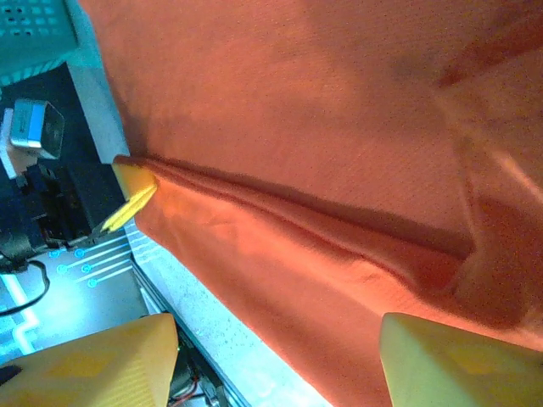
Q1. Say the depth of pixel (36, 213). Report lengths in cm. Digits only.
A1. 24.6

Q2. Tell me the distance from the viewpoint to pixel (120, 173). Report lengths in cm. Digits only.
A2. 28.1

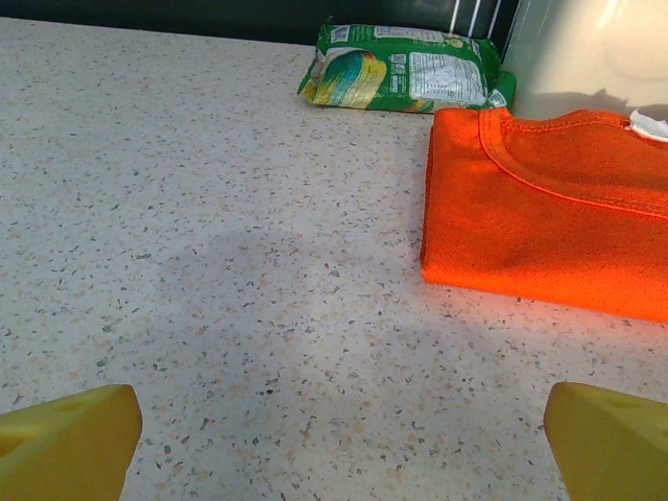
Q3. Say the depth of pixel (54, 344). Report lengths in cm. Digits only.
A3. 17.9

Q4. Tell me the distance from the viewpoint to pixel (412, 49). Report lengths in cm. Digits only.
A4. 33.5

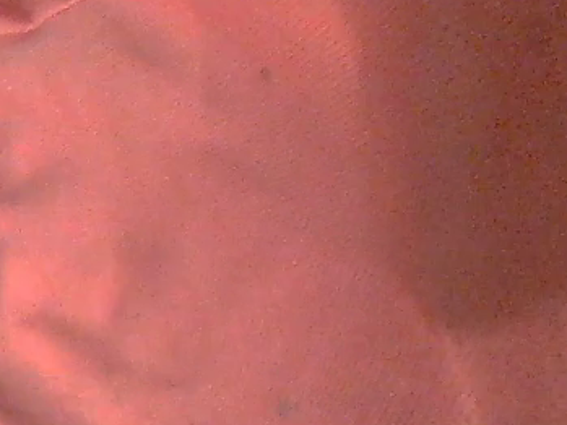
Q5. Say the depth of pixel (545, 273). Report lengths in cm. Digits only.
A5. 9.2

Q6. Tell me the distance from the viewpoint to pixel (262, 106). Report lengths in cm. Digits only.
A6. 13.1

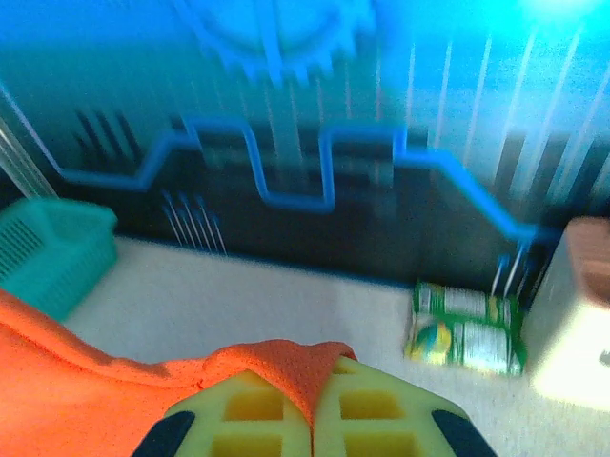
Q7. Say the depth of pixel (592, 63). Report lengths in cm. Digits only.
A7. 35.8

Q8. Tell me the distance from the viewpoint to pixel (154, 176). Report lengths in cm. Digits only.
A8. 68.5

